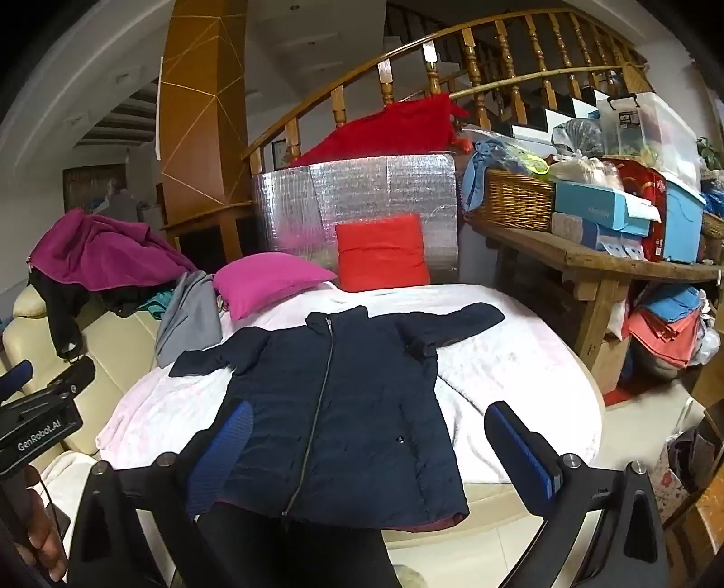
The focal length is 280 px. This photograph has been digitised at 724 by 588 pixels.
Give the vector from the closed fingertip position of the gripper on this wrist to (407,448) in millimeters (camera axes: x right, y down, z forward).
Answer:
(64, 174, 289)

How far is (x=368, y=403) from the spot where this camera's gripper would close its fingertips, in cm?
40.7

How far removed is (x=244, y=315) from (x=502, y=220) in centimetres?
95.9

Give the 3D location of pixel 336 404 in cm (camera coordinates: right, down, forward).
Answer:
(-5.9, 16.6, 52.5)

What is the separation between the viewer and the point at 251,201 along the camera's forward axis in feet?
4.165

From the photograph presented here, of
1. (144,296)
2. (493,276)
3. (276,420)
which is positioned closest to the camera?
(276,420)

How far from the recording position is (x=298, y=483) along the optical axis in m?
0.356

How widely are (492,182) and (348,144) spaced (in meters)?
0.707

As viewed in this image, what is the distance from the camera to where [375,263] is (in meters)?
1.199

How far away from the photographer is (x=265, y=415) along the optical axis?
50.3 centimetres

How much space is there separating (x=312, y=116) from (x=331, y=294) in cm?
339.0

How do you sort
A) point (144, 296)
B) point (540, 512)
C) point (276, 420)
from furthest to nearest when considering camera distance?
point (144, 296) > point (276, 420) > point (540, 512)

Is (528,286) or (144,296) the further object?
(528,286)

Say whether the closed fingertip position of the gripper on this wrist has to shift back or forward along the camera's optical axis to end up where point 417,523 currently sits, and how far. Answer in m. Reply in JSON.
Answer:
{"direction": "forward", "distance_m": 0.153}

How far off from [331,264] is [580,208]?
1.155 meters

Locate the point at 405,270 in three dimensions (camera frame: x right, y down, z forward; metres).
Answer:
(0.167, -0.209, 1.184)

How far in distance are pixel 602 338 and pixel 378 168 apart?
117.2cm

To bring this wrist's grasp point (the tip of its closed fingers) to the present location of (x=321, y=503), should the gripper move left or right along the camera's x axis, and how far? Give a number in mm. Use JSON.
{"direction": "left", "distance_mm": 63}

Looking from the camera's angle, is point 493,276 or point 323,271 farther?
point 493,276

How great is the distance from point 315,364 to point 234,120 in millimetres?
1329

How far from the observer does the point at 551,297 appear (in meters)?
0.984

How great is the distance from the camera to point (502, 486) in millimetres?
381

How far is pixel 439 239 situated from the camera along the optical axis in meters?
1.306

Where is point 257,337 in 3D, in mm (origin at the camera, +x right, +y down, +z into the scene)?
(-305, 51, 735)

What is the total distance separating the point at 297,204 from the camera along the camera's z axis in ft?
4.167

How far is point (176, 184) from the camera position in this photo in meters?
1.013

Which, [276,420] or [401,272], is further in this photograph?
[401,272]
